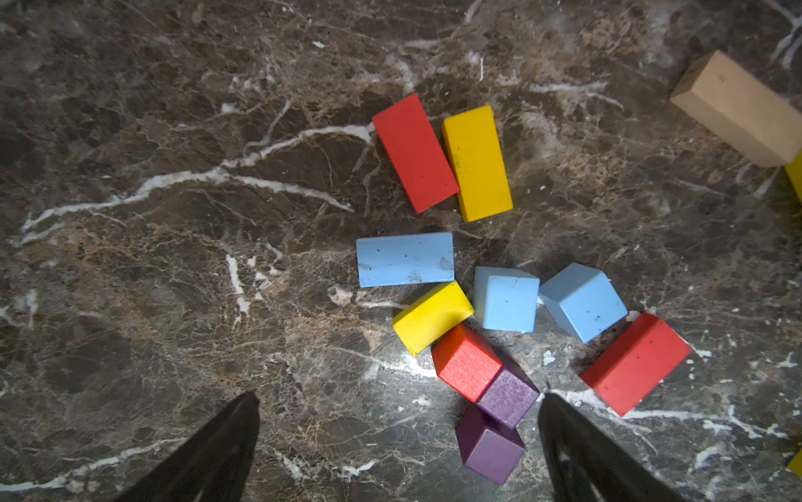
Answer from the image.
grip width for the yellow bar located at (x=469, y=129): 0.029 m
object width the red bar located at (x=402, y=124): 0.030 m
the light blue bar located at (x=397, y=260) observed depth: 0.174 m
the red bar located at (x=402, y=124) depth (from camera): 0.165 m
